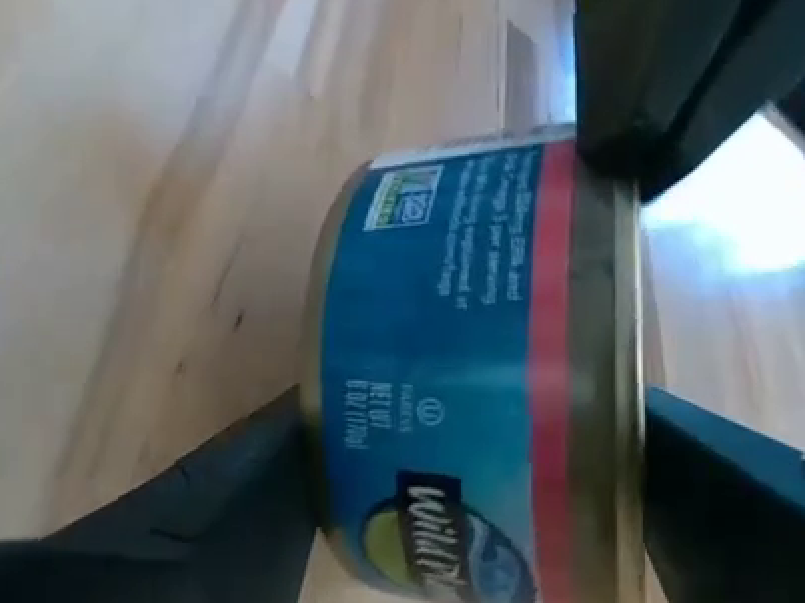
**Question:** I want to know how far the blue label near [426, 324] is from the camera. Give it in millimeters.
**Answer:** 82 mm

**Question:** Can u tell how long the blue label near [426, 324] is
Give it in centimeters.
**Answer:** 6.2 cm

